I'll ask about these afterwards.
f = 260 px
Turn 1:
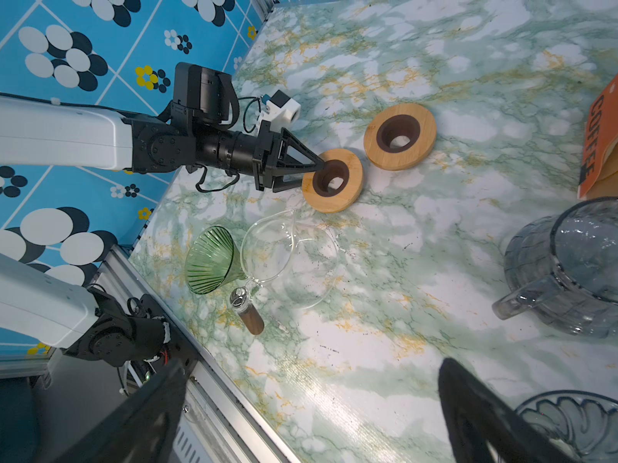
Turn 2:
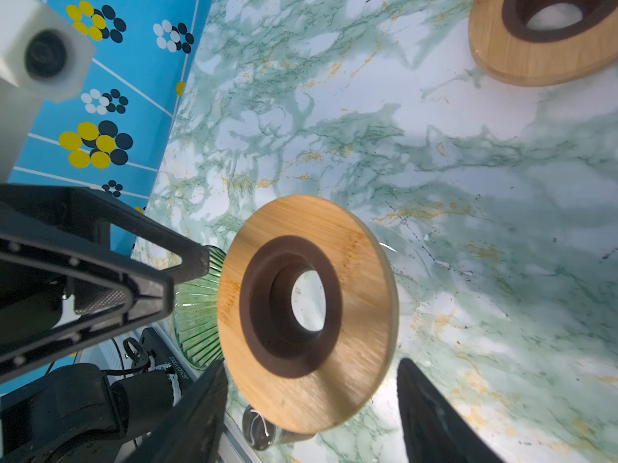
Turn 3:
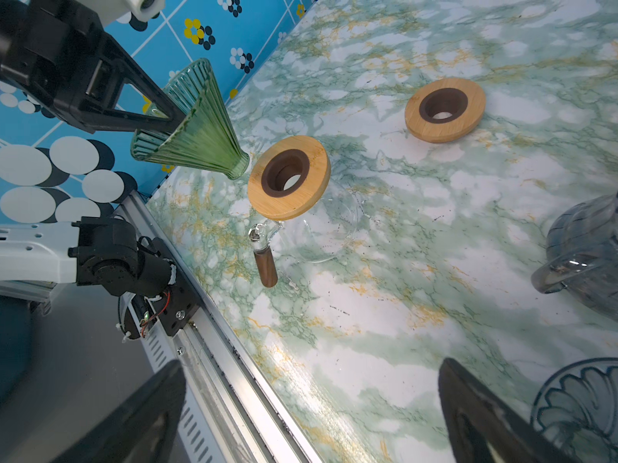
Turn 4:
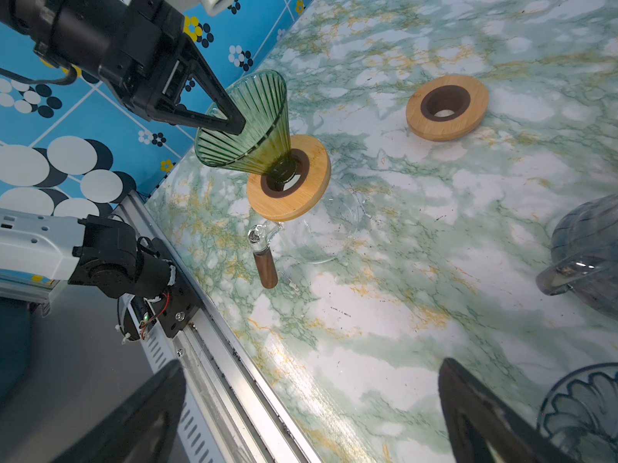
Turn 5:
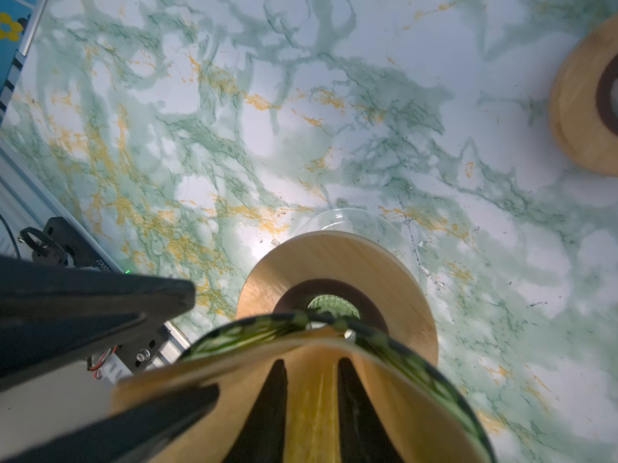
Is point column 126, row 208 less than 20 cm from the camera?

No

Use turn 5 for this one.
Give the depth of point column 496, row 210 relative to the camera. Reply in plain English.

Depth: 20.8 cm.

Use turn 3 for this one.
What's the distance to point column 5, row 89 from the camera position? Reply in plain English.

It's about 45.2 cm away.

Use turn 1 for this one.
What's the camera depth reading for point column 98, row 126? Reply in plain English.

27.4 cm.

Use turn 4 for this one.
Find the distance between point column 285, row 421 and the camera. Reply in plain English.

30.0 cm from the camera.

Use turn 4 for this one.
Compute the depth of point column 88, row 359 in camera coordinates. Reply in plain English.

That's 47.3 cm.

